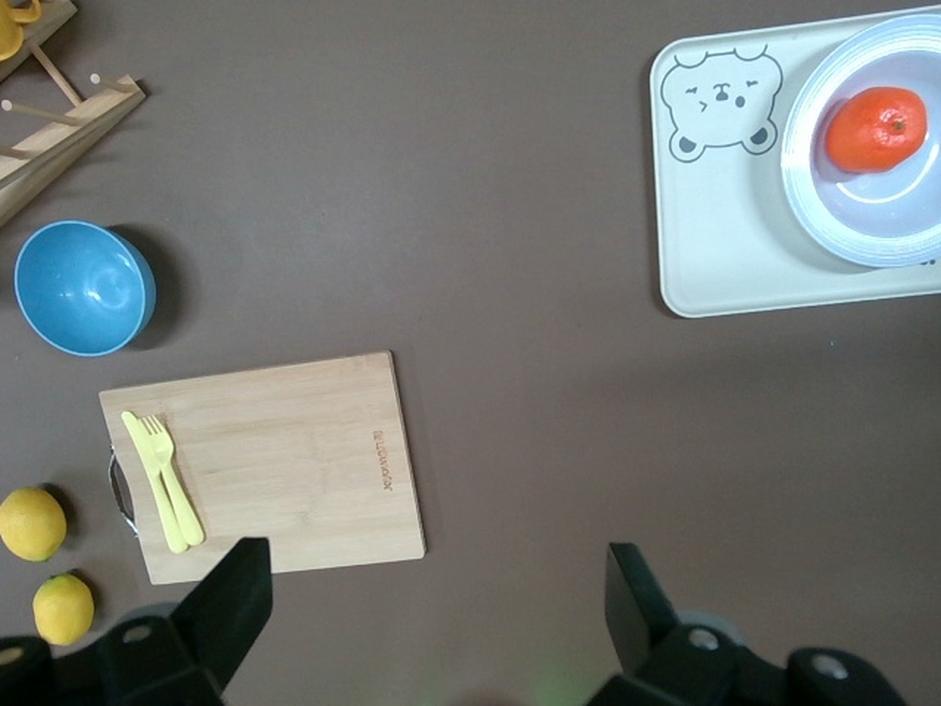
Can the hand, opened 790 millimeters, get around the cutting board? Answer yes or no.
Yes.
